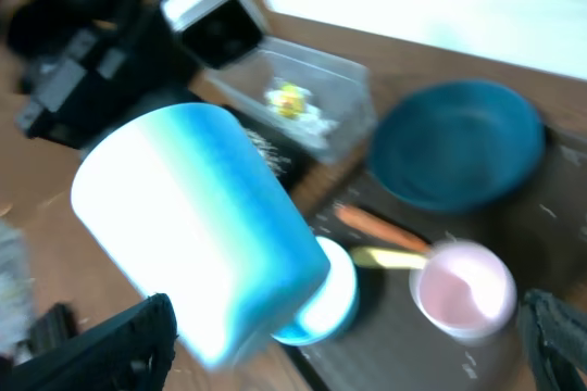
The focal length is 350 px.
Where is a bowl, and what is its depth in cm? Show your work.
Position in the image: (325, 315)
Opposite edges: (304, 344), (346, 252)
Size in the image = sqrt((346 - 304)^2 + (344 - 252)^2) = 101 px
Physical size: about 10.8 cm
Distance = focal length * physical size / size in the image = 350 * 10.8 / 101 = 37.4 cm
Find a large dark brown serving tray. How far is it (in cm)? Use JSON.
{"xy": [550, 227], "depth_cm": 37.3}
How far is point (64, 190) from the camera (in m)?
0.813
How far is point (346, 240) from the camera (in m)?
0.456
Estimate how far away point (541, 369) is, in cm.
8.0
